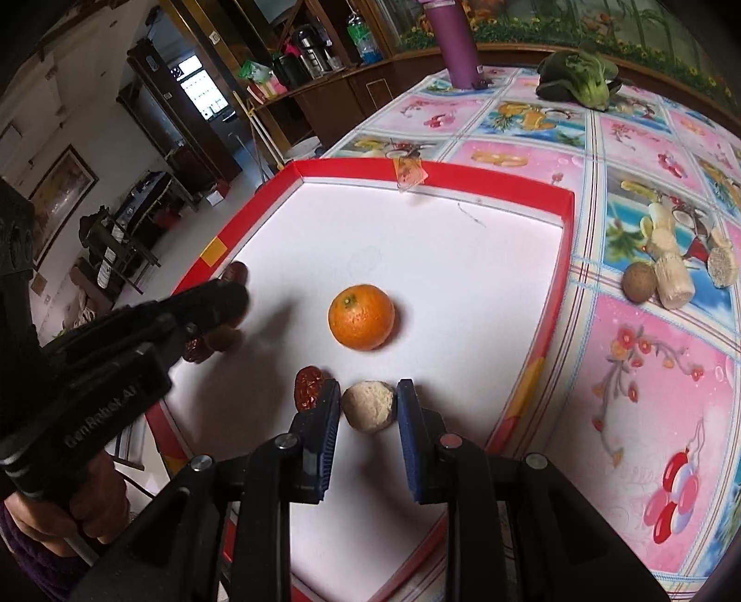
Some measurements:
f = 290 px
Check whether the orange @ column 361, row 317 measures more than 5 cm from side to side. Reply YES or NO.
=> NO
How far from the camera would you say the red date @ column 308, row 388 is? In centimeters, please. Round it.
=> 13 cm
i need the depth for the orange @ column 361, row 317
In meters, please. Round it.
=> 0.13 m
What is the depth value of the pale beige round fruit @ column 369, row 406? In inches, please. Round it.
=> 4 in
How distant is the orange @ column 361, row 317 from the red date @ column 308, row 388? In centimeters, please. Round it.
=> 4 cm
